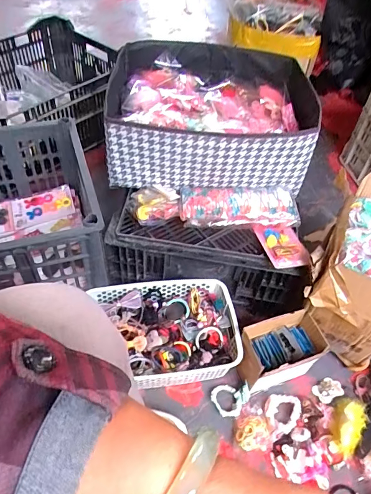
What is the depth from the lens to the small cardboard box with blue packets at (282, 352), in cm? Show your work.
Edges: (238, 374), (317, 325)
True span parallel to the image plane ≈ 17.7 cm
Apparent span = √((317 − 238)² + (374 − 325)²) = 93 px
Focal length ≈ 380 px
Distance from the camera = focal length × true span / apparent span = 380 × 17.7 / 93 = 72.3 cm
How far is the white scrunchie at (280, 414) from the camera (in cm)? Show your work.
Edges: (284, 394), (284, 433)
True span parallel to the image plane ≈ 7.3 cm
Apparent span = 433 − 394 = 39 px
Distance from the camera = focal length × true span / apparent span = 380 × 7.3 / 39 = 71.1 cm
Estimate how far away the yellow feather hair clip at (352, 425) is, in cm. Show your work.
Edges: (347, 398), (350, 457)
True span parallel to the image plane ≈ 10.7 cm
Apparent span = √((350 − 347)² + (457 − 398)²) = 59 px
Distance from the camera = focal length × true span / apparent span = 380 × 10.7 / 59 = 68.9 cm
